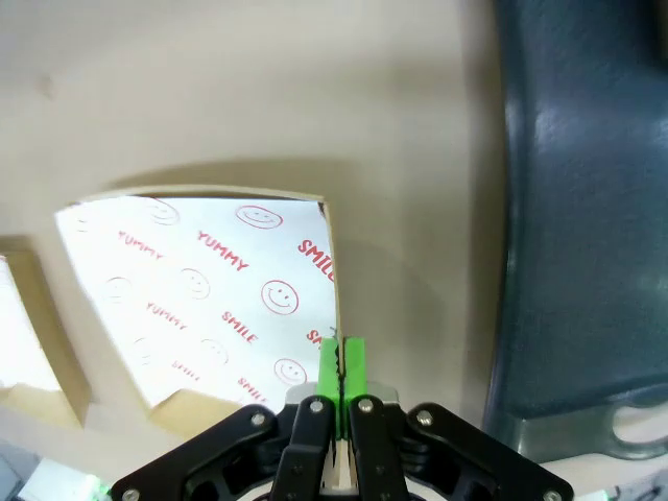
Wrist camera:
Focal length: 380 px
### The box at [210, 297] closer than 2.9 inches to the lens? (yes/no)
no

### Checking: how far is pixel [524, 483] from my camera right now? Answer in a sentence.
I'd say 2.6 inches.

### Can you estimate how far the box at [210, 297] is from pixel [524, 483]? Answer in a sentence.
I'd say 5.6 inches.

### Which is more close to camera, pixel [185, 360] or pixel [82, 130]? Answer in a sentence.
It looks like pixel [82, 130] is nearer.

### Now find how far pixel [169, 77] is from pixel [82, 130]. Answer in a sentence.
It's about 2.4 inches.

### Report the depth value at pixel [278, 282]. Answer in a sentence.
The depth is 5.9 inches.

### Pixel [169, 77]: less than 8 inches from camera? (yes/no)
yes

